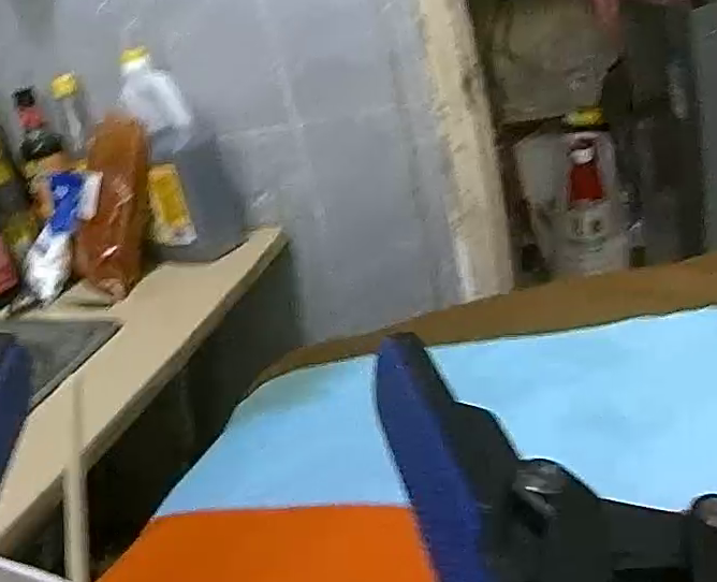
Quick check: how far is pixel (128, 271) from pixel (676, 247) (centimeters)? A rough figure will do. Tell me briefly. Around 115 cm.
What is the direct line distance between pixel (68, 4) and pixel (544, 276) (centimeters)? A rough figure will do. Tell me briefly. Best guess: 158 cm.
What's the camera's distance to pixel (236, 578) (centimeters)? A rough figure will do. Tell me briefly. About 32 cm.
